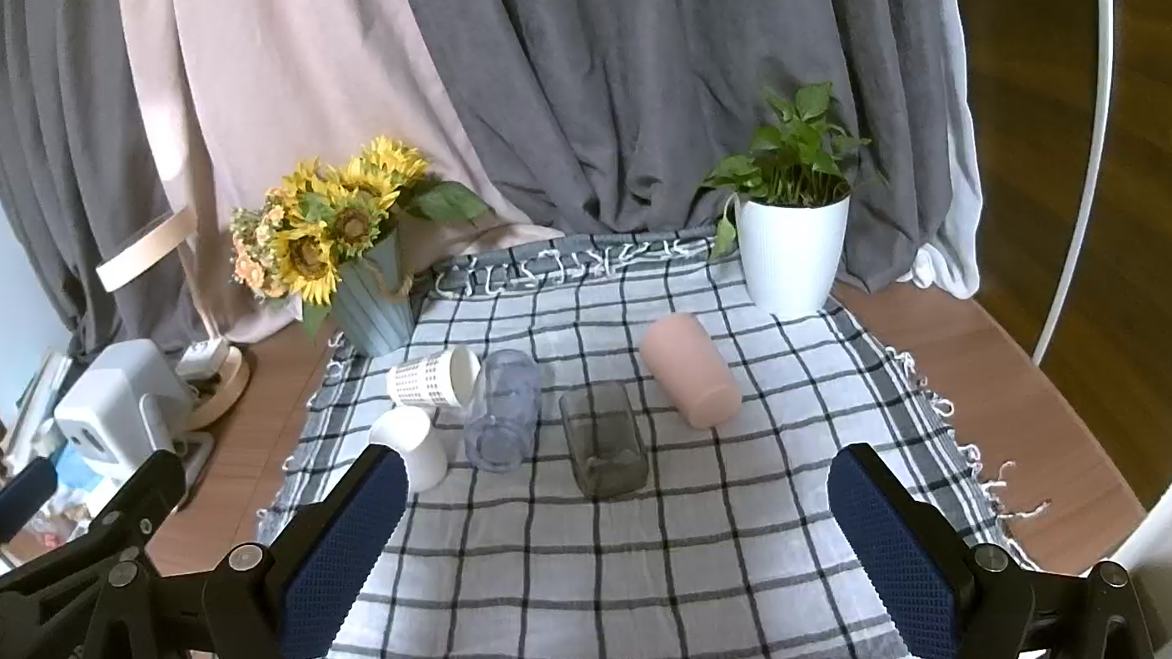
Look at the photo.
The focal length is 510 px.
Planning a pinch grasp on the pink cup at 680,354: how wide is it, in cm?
6.2 centimetres, roughly.
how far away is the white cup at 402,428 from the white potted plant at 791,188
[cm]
About 48.3 centimetres.
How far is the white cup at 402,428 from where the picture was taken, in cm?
I'd estimate 44.7 centimetres.
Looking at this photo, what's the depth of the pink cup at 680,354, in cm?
The camera is 49.2 centimetres from the pink cup at 680,354.
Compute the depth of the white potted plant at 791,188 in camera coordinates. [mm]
Its depth is about 549 millimetres.
